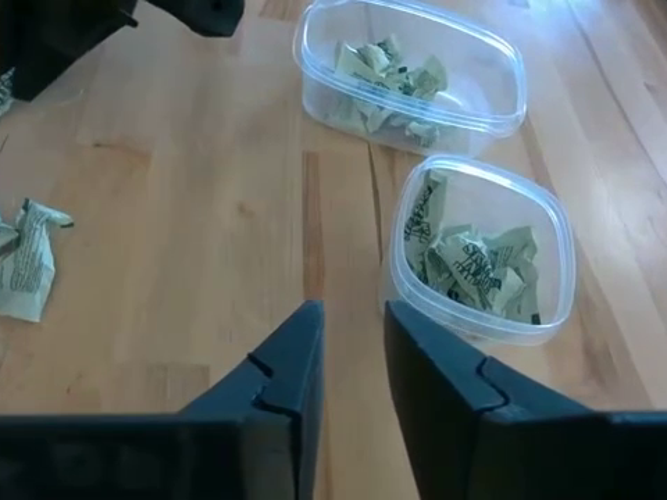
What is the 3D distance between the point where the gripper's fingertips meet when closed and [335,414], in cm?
11.5

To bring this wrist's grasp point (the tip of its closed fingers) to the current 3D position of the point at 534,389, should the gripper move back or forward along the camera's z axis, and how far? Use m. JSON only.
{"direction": "back", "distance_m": 0.042}

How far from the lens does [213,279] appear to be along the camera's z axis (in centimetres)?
22.9

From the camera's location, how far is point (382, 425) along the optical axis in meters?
0.211

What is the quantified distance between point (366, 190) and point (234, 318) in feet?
0.369

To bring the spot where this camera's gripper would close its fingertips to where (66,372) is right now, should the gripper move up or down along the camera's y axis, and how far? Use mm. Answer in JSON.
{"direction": "down", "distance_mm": 35}

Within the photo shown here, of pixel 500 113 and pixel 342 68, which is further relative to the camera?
pixel 500 113

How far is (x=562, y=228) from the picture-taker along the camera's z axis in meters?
0.220

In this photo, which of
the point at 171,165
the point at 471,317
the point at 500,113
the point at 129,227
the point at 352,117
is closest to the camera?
the point at 471,317

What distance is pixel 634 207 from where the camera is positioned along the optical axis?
0.320 meters

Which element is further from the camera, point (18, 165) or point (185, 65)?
point (185, 65)

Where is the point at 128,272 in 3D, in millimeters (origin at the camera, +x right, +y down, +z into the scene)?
(-101, 11, 221)

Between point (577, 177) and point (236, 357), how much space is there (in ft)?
0.870

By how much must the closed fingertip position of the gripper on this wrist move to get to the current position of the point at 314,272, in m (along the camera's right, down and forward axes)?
(-0.018, -0.006, 0.133)

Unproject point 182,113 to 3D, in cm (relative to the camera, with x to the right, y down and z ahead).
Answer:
(-9.3, -8.5, 27.7)

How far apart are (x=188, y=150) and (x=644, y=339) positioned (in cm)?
28.8

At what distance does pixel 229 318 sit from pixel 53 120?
158mm

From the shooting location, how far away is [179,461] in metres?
0.035

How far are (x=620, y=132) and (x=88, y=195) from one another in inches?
15.05

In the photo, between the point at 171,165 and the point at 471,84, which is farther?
the point at 471,84

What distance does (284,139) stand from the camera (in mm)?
284

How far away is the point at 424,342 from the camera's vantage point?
0.084 meters

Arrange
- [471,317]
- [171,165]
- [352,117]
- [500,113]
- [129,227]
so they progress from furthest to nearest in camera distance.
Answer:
[500,113]
[352,117]
[171,165]
[129,227]
[471,317]

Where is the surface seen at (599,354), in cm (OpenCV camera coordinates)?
(14.8, 5.8, 25.5)

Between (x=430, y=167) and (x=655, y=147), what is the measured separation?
0.821 ft

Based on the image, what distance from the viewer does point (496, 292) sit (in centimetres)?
20.3

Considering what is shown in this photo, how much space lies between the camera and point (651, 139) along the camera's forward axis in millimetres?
364
